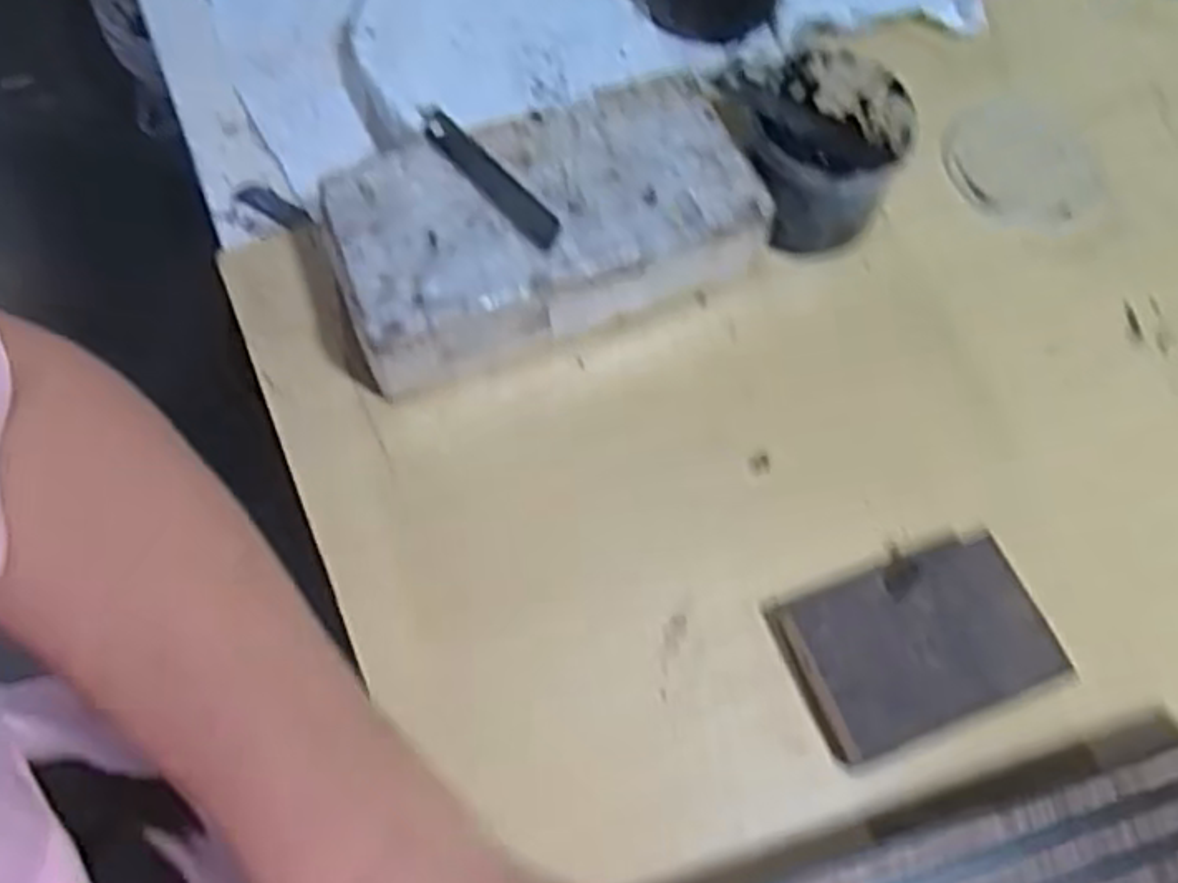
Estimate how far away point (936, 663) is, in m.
0.453
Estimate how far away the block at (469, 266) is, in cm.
54.5
